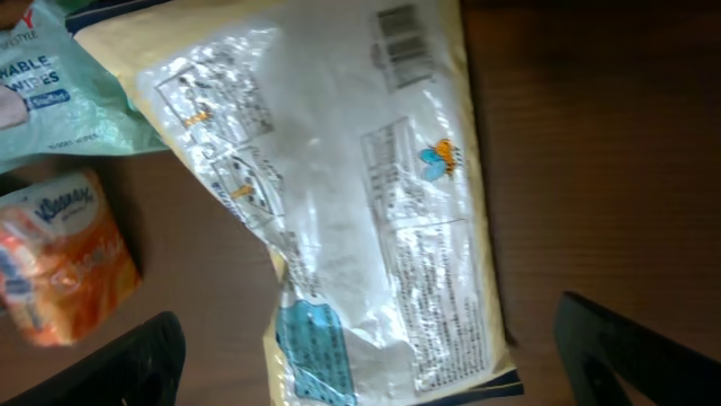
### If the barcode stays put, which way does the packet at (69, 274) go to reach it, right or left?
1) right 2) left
1

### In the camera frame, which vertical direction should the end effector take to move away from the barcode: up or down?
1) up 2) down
2

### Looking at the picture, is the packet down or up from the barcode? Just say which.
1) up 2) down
2

